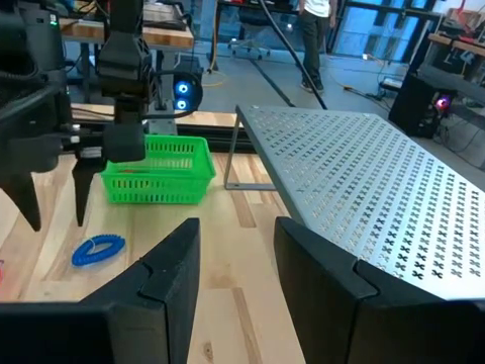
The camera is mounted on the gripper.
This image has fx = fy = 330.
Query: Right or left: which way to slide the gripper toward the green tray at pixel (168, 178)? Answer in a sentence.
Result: From the hand's current position, the green tray at pixel (168, 178) is to the left.
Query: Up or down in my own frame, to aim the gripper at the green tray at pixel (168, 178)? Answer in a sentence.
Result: In the gripper's frame, the vertical direction toward the green tray at pixel (168, 178) is down.
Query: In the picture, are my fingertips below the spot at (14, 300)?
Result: No.
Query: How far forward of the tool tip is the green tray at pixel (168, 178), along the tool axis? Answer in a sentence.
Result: The axial distance from the jaws to the green tray at pixel (168, 178) is 31.1 cm.
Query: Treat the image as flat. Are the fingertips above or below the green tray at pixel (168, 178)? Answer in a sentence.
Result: In the image, the fingertips are below the green tray at pixel (168, 178).
